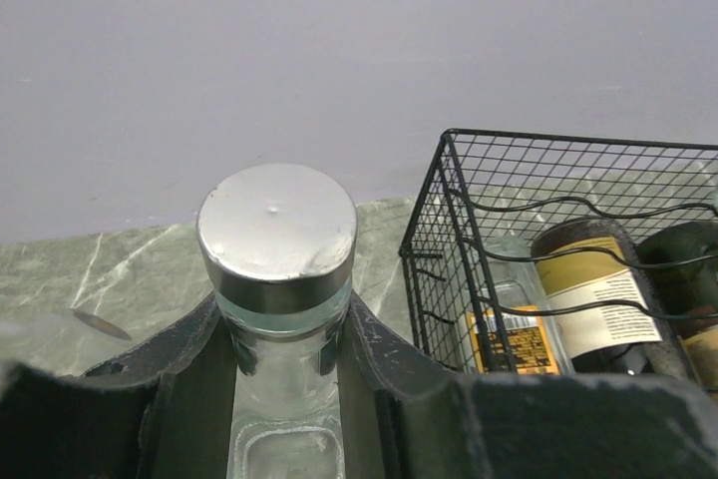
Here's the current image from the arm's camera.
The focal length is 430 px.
Q1. Would you mind estimating how wide the silver cap is? Use a full sentence.
A1. To fit around the silver cap, the fingers should spread 0.031m.

Q2. Camera-to-labelled bottle at (617, 341) range? Use a full sentence.
A2. Relative to the camera, the labelled bottle at (617, 341) sits at a depth of 0.281m.

Q3. depth of the silver cap
Use a full sentence.
A3. Seen from the camera, the silver cap lies at a depth of 0.087m.

